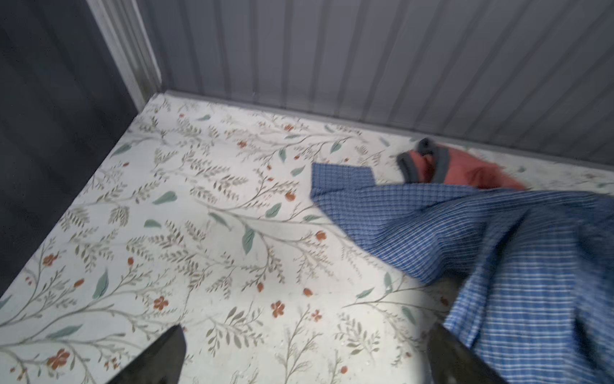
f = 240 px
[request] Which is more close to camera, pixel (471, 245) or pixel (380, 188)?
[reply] Pixel (471, 245) is the nearer one.
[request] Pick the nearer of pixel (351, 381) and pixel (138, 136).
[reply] pixel (351, 381)
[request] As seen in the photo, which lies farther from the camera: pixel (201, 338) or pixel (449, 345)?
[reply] I think pixel (201, 338).
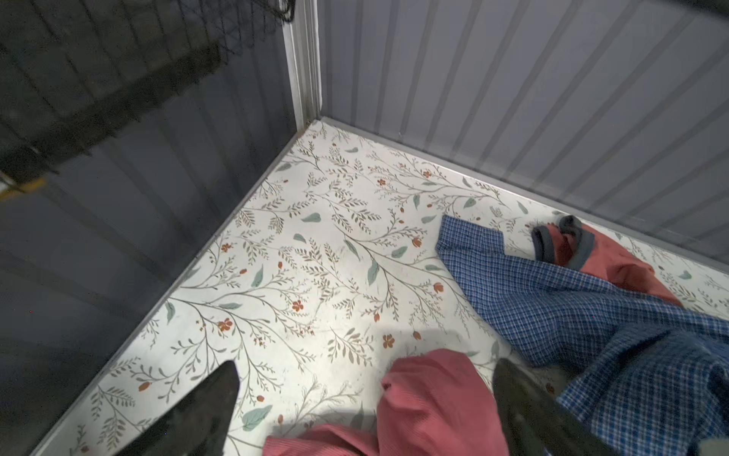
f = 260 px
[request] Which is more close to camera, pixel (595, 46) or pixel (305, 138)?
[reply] Pixel (595, 46) is the nearer one.
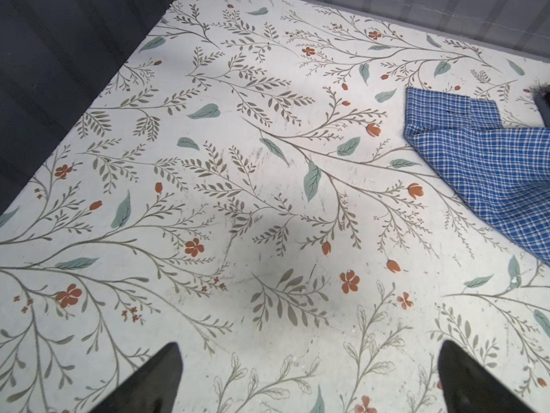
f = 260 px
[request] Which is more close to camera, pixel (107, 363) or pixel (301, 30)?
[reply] Pixel (107, 363) is the nearer one.
